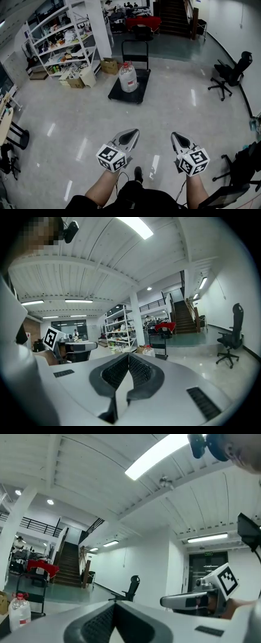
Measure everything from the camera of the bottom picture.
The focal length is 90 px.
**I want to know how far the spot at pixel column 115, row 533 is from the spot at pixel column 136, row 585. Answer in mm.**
2416

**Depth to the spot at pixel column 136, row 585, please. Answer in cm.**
184.8

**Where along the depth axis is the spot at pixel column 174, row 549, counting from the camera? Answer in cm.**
289.5

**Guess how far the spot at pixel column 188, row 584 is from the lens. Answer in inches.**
147.7

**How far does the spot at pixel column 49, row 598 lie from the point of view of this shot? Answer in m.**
1.214

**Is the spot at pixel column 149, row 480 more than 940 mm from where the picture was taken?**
Yep

